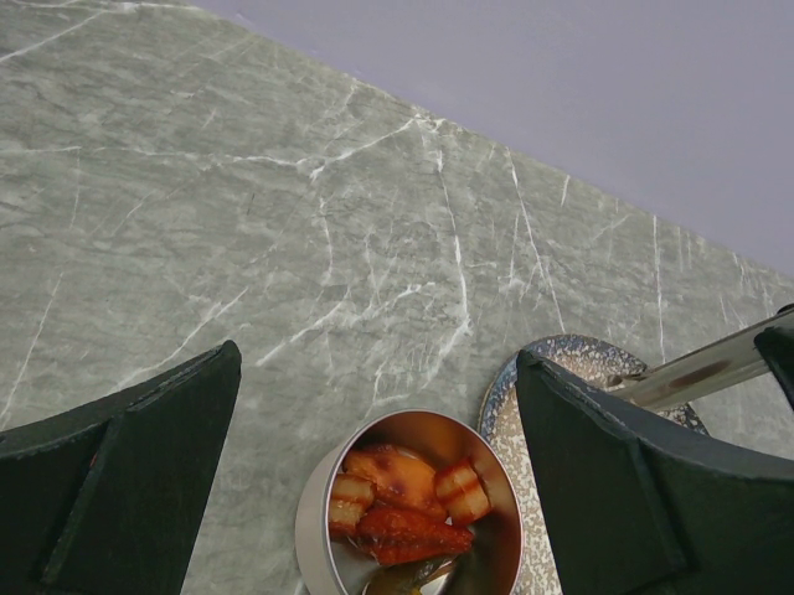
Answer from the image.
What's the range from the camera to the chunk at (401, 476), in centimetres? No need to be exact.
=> Depth: 29 cm.
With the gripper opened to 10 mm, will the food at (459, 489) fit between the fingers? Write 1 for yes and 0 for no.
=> 0
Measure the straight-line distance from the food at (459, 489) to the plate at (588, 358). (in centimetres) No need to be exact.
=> Roughly 21 cm.
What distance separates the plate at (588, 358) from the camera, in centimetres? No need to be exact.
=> Looks like 43 cm.
